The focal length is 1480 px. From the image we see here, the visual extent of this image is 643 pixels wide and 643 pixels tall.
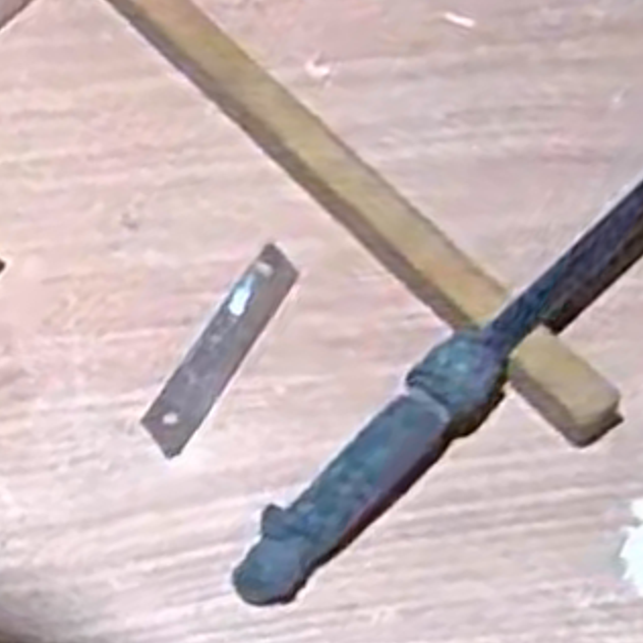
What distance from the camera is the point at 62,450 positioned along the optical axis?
0.49 metres

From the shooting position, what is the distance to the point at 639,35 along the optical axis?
0.61 metres

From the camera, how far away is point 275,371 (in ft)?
1.67

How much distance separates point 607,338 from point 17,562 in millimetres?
213

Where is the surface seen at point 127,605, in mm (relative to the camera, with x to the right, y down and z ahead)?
(-60, 88, 454)

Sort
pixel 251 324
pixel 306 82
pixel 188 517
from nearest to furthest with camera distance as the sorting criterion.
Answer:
pixel 188 517, pixel 251 324, pixel 306 82

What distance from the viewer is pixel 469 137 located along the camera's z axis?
57.7 cm

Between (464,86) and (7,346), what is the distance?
0.691 feet

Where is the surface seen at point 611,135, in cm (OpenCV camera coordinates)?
(10.8, -6.9, 57.2)

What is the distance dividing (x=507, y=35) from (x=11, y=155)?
0.20 m

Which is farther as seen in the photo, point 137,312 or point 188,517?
point 137,312

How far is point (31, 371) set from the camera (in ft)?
1.66

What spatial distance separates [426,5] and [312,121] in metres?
0.09

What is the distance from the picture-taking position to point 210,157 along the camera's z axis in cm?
56.4

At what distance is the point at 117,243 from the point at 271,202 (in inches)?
2.32

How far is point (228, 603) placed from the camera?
0.45m

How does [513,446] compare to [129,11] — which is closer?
[513,446]

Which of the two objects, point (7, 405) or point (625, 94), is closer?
point (7, 405)

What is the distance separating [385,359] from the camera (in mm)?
506

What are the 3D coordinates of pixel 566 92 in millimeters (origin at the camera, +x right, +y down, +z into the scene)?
(95, -88, 594)

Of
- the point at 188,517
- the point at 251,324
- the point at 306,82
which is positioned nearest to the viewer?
the point at 188,517

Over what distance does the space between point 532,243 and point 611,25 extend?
0.13m

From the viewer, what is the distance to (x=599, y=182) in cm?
55.0
